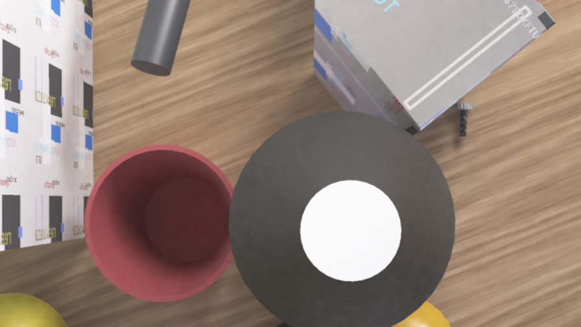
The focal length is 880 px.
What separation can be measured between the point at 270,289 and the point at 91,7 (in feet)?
1.048

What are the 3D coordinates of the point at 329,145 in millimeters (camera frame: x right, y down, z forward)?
(14, -6, 314)

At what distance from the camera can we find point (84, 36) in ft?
1.836

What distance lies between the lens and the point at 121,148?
578 millimetres

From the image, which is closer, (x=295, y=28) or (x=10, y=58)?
(x=10, y=58)

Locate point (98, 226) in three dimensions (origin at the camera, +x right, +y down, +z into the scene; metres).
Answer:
(-0.108, 0.035, 0.492)

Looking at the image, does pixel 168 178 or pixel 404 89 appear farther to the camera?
pixel 168 178

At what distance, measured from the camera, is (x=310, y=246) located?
0.860 feet

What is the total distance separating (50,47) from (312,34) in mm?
174

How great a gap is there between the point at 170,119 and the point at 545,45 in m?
0.250

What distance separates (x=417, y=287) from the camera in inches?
12.71

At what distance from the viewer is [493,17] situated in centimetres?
36.4

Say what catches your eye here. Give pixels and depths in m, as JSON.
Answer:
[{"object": "cup", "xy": [160, 222], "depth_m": 0.571}, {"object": "bottle", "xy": [342, 222], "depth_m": 0.262}, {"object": "bolt", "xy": [463, 117], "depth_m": 0.566}, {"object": "box", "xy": [417, 52], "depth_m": 0.364}]

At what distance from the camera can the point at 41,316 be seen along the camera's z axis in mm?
526

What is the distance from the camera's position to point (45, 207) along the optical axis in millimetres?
471

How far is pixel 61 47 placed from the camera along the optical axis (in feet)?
1.667

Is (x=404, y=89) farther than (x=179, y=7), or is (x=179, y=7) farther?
(x=179, y=7)

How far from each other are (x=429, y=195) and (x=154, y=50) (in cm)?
19.4
